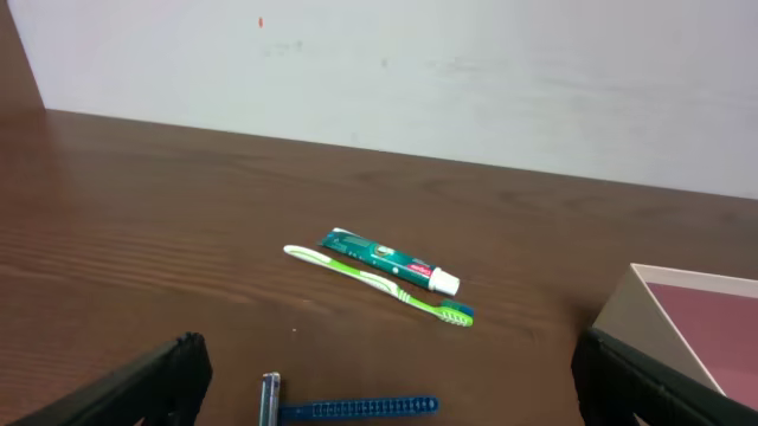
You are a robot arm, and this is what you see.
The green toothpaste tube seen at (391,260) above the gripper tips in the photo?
Yep.
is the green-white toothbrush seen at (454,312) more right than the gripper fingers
yep
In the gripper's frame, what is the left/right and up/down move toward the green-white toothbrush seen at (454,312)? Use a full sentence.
Aligning the claw with the green-white toothbrush seen at (454,312) in gripper coordinates takes 0.061m right and 0.146m down.
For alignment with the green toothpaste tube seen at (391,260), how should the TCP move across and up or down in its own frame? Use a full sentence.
The in-plane displacement from the gripper axis to the green toothpaste tube seen at (391,260) amounts to 0.009m right and 0.125m down.
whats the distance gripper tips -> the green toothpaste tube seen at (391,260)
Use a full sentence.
The green toothpaste tube seen at (391,260) lies roughly 0.265m from the fingertips.
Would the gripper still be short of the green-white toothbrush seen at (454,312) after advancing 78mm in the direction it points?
yep
